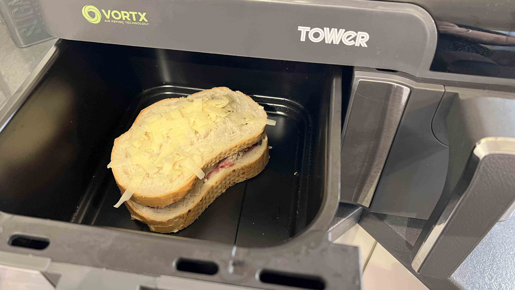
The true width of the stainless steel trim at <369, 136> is 3.4 cm.
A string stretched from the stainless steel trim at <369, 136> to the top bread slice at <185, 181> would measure 13.8 cm.
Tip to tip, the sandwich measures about 13.7 cm.
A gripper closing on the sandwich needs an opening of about 8.7 cm.
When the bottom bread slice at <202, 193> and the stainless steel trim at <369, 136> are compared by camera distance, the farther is the bottom bread slice.
